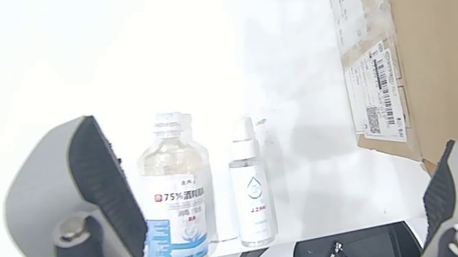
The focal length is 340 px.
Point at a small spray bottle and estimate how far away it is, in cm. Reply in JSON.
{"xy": [252, 200], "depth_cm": 36.0}
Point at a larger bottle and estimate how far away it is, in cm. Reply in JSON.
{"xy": [172, 166], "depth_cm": 34.0}
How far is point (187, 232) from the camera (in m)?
0.336
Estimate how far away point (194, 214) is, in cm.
34.4
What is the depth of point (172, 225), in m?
0.330
